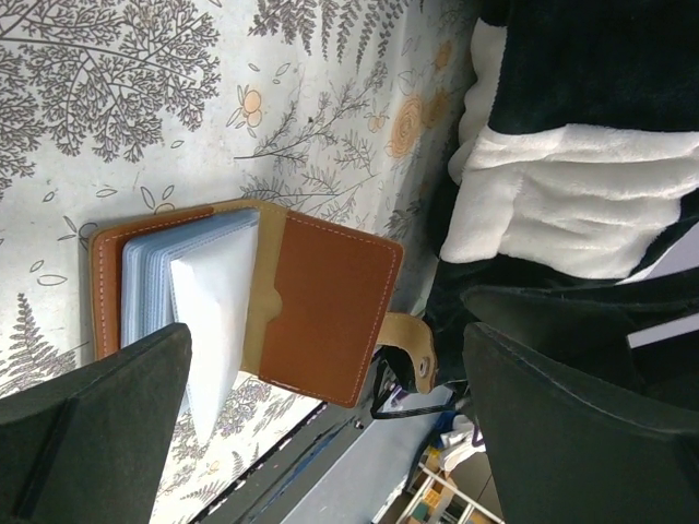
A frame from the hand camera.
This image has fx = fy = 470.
Q1. what's the forward distance to the wallet at (324, 266) from the fingertips along the approach axis
(Unit: mm)
A1. About 64 millimeters.

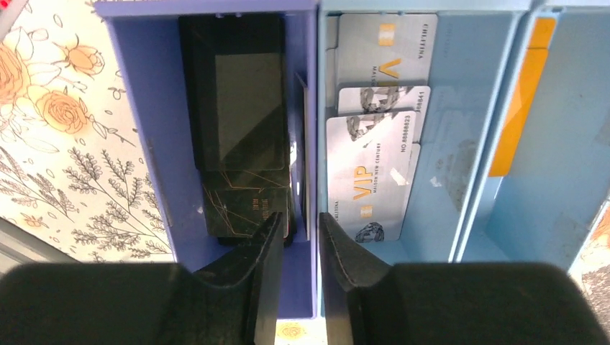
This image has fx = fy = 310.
Q2. what's the forward distance to the card at (369, 139) from the fingertips along the approach axis
(Unit: mm)
A2. About 57 millimeters.

